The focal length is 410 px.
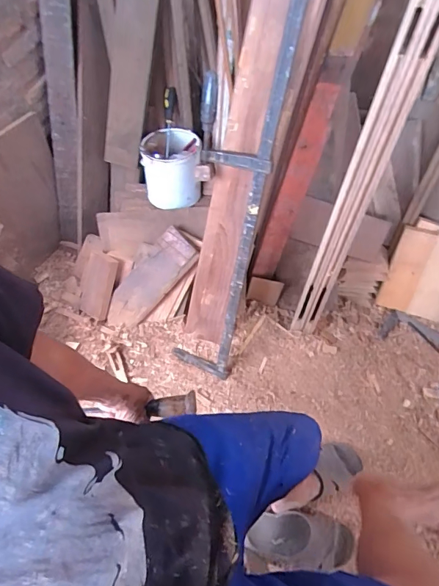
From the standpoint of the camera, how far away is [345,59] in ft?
2.855

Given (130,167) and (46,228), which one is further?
(46,228)

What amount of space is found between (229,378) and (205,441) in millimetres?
654

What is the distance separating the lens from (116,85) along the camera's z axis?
1.159 metres

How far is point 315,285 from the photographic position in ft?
3.883

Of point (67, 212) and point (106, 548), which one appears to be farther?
point (67, 212)

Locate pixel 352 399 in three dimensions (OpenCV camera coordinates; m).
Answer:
(0.383, 0.303, 1.228)

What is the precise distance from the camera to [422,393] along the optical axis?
1.218m

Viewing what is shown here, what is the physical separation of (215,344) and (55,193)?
2.630 feet

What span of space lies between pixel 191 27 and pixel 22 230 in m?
0.834

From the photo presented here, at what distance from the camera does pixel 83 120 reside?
4.075ft

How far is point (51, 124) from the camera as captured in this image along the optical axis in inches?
49.85

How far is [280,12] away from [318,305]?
77.9cm

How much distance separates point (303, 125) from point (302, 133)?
20mm

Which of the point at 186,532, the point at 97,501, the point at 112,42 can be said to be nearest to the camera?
the point at 97,501

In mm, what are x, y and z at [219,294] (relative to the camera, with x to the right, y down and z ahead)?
(-1, 2, 1141)

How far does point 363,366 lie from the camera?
125.9 cm

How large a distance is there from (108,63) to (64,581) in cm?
124.3

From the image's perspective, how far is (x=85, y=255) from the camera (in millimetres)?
1416

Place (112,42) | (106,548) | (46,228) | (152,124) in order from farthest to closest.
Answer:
1. (46,228)
2. (152,124)
3. (112,42)
4. (106,548)

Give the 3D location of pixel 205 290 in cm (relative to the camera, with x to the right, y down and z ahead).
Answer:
(-4.0, -1.0, 114.9)

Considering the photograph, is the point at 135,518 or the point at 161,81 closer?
the point at 135,518

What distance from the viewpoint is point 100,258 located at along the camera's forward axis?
1.301m
